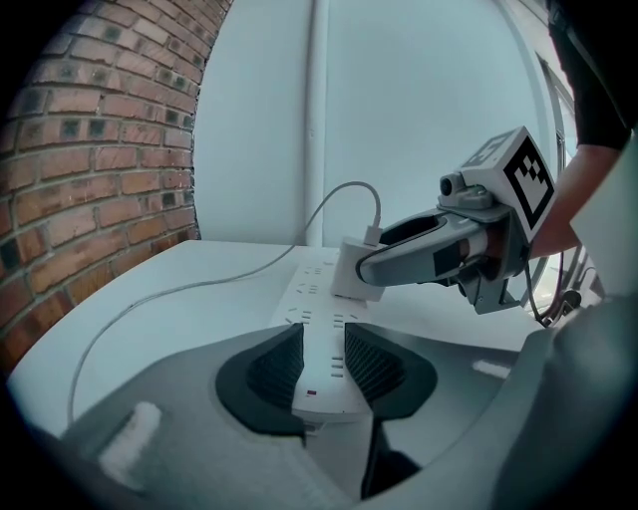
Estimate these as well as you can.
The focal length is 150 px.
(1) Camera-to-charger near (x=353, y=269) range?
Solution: In this image, the depth of the charger near (x=353, y=269) is roughly 13.6 centimeters.
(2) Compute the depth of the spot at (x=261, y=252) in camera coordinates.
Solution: The distance from the camera to the spot at (x=261, y=252) is 33.0 centimeters.
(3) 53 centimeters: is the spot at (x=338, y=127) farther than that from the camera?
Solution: no
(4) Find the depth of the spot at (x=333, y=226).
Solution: The distance from the camera to the spot at (x=333, y=226) comes out to 39.1 centimeters.
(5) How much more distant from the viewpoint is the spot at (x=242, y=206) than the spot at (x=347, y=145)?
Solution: The offset in depth of the spot at (x=242, y=206) relative to the spot at (x=347, y=145) is 7.4 centimeters.
